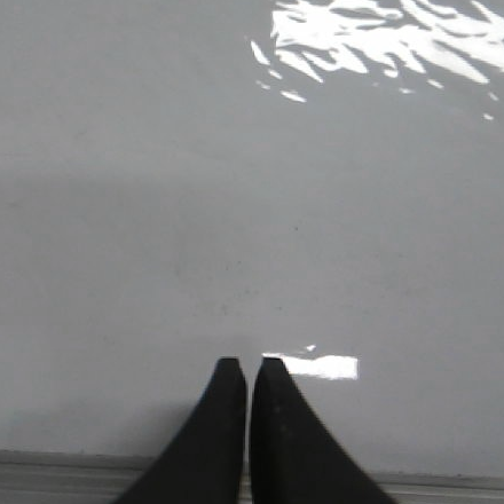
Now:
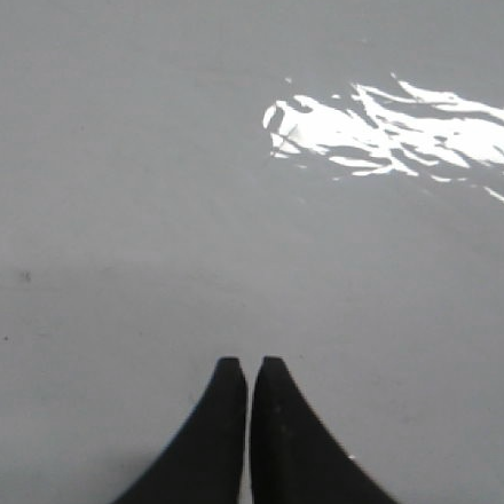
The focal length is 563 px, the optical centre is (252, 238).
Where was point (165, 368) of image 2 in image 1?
[146, 236]
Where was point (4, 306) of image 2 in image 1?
out of view
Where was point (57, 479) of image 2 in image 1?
[34, 350]
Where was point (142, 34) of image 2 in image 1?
out of view
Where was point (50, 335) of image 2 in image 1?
[18, 200]
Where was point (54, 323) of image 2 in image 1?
[21, 187]
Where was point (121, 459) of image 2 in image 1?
[102, 331]
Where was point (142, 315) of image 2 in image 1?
[119, 180]
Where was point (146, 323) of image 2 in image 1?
[124, 188]
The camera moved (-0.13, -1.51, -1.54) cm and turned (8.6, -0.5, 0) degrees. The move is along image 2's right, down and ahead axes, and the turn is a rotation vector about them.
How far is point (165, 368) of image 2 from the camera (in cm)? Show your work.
In image 1: (146, 236)
Lens distortion: small
Corrected for the turn = (146, 236) rotated by (-8.6, 0.5, 0) degrees = (150, 321)
Parallax in y = 321 - 368 = -47 px
Pixels from centre = 321 - 238 = 83 px
Depth = (focal length * move down - pixels from centre * move ahead) / parallax = (563 * (-1.51) - 83 * (-1.54)) / (-47) = (-850.13 - (-127.82)) / (-47) = -722.31 / (-47) = 15.4 cm
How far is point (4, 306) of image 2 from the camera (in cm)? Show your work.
In image 1: out of view, so can't triangulate
Estimated depth ~ 16.1 cm
